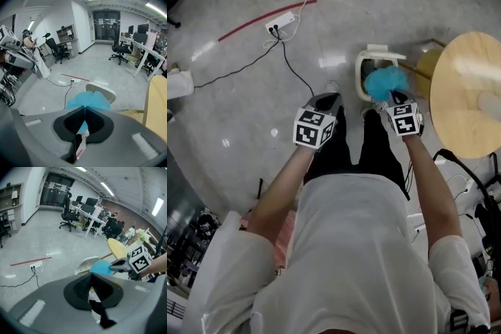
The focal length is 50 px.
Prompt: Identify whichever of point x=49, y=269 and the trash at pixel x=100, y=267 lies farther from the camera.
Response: point x=49, y=269

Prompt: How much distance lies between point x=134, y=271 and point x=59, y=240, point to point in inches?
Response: 54.1

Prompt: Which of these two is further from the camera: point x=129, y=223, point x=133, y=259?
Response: point x=129, y=223

